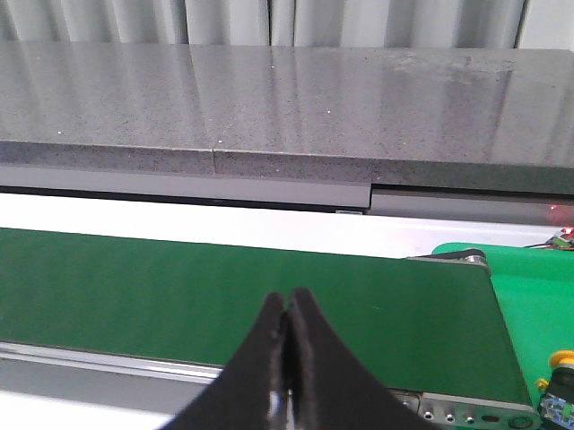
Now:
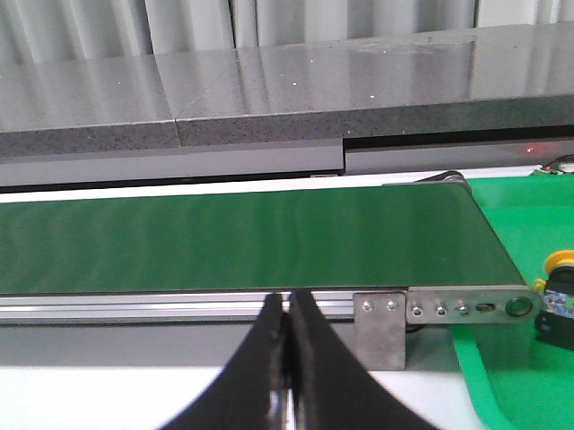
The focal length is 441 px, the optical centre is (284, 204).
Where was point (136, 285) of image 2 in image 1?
[178, 353]
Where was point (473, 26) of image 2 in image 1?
[514, 46]
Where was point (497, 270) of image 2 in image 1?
[505, 384]
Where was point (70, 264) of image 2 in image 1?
[117, 319]
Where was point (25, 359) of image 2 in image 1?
[72, 394]
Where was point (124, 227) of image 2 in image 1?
[164, 279]
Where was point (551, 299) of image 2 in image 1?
[550, 404]
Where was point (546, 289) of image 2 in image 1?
[547, 392]
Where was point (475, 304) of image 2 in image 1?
[481, 415]
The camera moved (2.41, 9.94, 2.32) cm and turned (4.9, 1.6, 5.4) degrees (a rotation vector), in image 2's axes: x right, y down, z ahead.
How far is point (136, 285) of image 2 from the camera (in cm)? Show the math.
In image 1: (178, 353)
Lens distortion: small
Without the rotation = (178, 353) rotated by (-4.9, -1.6, -5.4) degrees = (178, 408)
Shift in y = 408 - 285 = 123 px
Pixels from centre = 408 - 204 = 204 px
Depth = (focal length × move down - pixels from centre × move ahead) / shift = (441 × 9.94 - 204 × 2.32) / 123 = (4383.54 - 473.28) / 123 = 3910.26 / 123 = 31.8 cm
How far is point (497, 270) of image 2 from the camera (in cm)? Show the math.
In image 1: (505, 384)
Lens distortion: small
Without the rotation = (505, 384) rotated by (-4.9, -1.6, -5.4) degrees = (516, 405)
Shift in y = 405 - 270 = 135 px
Pixels from centre = 405 - 204 = 201 px
Depth = (focal length × move down - pixels from centre × move ahead) / shift = (441 × 9.94 - 201 × 2.32) / 135 = (4383.54 - 466.32) / 135 = 3917.22 / 135 = 29.0 cm
